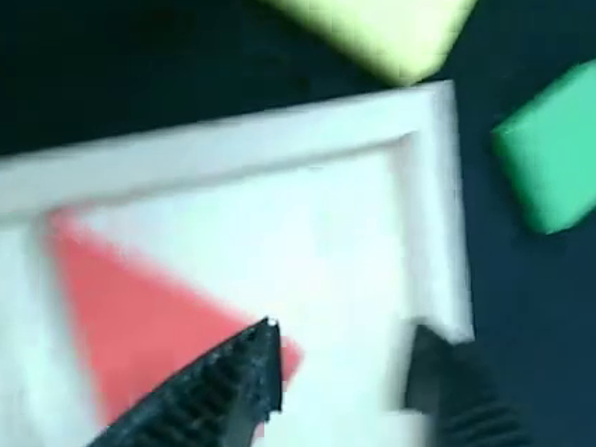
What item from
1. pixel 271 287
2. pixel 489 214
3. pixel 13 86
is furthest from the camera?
pixel 489 214

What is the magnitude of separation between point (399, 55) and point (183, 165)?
64mm

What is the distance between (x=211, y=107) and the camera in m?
0.155

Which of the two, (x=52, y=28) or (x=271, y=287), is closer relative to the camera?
(x=52, y=28)

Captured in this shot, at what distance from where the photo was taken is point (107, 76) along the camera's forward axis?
0.480ft

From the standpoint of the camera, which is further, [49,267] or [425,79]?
[425,79]

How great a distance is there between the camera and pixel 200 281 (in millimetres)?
156

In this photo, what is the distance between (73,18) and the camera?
0.143 m

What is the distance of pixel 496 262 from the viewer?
0.624ft

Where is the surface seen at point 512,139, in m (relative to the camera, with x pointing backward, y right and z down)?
(-0.177, 0.060, -0.024)

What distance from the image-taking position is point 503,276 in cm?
19.2

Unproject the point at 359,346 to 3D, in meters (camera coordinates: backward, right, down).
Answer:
(-0.174, 0.017, 0.034)

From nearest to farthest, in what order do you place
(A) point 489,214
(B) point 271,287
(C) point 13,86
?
(C) point 13,86, (B) point 271,287, (A) point 489,214

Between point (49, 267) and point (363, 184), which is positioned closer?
point (49, 267)

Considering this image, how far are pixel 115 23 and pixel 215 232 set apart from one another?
0.051m

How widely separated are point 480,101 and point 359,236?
0.054 meters

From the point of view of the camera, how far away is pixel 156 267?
0.152 m

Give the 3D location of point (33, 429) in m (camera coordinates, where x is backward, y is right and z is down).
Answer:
(-0.147, -0.059, 0.046)

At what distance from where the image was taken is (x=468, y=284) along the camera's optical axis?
0.187 metres

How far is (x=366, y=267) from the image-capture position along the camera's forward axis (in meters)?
0.171

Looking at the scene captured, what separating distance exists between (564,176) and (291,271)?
0.086 metres
